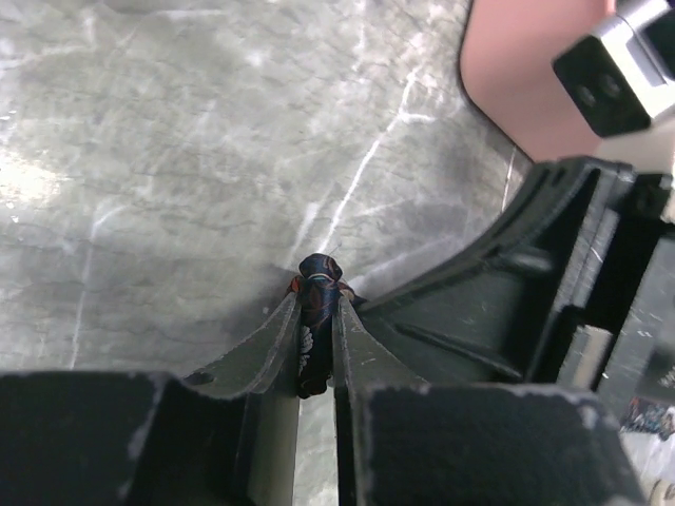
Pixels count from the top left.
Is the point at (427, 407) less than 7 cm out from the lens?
Yes
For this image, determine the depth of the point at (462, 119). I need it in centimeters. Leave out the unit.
24.7
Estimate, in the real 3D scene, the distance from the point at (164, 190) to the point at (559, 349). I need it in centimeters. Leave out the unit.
14.4
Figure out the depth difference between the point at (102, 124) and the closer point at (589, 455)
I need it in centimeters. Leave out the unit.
10.2
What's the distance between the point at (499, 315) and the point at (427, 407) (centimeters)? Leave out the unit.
13.1
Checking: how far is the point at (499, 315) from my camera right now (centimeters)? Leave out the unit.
15.2
